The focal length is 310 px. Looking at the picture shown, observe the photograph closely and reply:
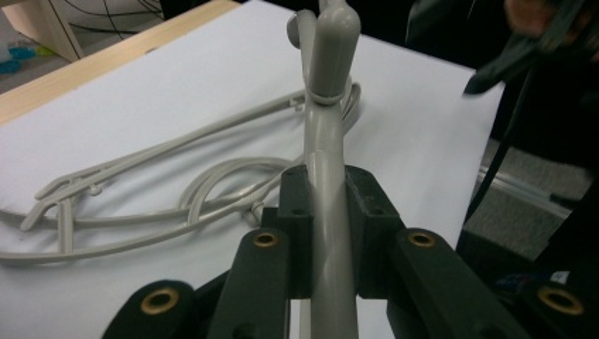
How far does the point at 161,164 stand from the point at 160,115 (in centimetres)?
8.5

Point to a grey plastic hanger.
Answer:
(328, 127)

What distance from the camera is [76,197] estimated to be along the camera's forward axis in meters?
0.302

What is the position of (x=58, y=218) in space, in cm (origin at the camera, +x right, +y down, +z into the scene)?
(-22.3, 4.5, 28.1)

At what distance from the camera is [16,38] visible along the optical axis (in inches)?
62.65

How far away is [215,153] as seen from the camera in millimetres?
354

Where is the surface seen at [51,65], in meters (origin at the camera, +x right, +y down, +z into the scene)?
(-1.225, -0.514, 1.500)

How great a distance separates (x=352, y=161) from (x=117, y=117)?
0.960 feet

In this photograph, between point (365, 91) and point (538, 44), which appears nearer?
point (538, 44)

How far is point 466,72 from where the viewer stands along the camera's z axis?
49.8cm

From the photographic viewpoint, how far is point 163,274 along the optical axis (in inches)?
10.18

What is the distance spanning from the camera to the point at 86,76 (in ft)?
1.478

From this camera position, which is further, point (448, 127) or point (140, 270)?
point (448, 127)

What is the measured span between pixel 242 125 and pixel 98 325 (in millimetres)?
248

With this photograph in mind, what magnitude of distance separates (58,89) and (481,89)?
1.690 ft

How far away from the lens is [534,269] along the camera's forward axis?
35.2cm

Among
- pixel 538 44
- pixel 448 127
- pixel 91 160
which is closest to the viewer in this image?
pixel 538 44

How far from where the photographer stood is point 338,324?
0.077 metres
